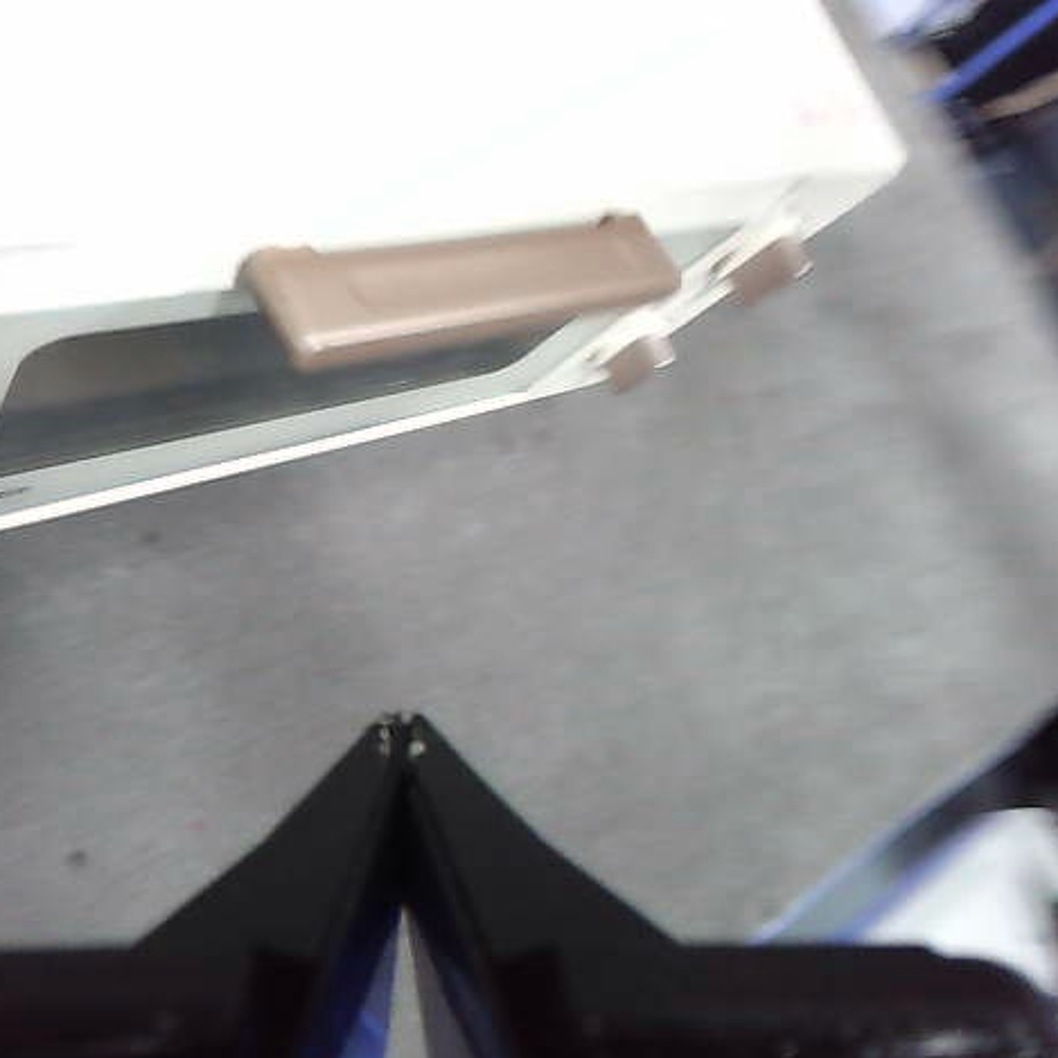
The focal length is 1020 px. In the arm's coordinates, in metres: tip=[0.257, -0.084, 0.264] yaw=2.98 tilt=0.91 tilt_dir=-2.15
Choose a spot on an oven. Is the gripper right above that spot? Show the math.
Oven: at (226, 138)
Going straight down, the gripper lands at: (30, 949)
Offset right in the picture ~ -0.017 m (measured in the arm's xy plane; from this camera angle, the point appears right of the landing spot)
Offset up in the picture ~ 0.144 m
Picture right, in the arm's axes = (cos(yaw), sin(yaw)) = (cos(2.98), sin(2.98)) = (-0.987, 0.161)
Picture up, in the arm's axes = (-sin(yaw), cos(yaw)) = (-0.161, -0.987)
Move = offset right * picture right + offset up * picture up = -0.017 * (-0.987, 0.161) + 0.144 * (-0.161, -0.987) = (-0.006, -0.145) m
New position = tip + move = (0.257, -0.084) + (-0.006, -0.145) = (0.251, -0.229) m
Distance to move = sqrt((-0.006)**2 + (-0.145)**2) = 0.145 m
Lined up (within 0.02 m)? 0.145 >= 0.02, so no
